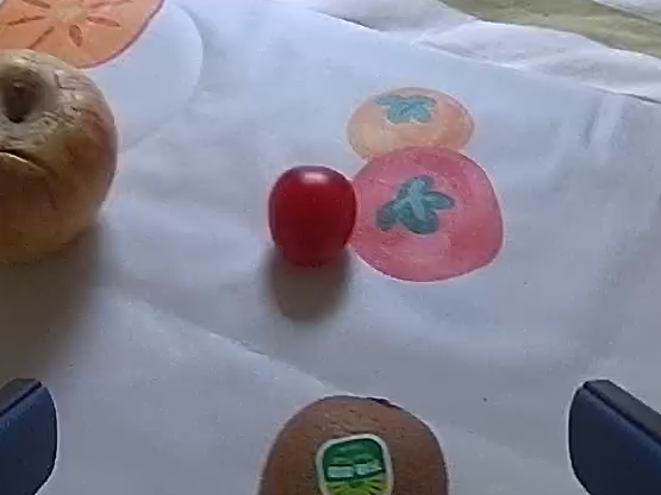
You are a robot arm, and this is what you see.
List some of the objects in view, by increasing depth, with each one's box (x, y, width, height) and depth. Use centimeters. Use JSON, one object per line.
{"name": "red cherry tomato", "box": [268, 165, 89, 103], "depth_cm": 29.3}
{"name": "orange fruit", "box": [347, 87, 127, 71], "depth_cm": 34.9}

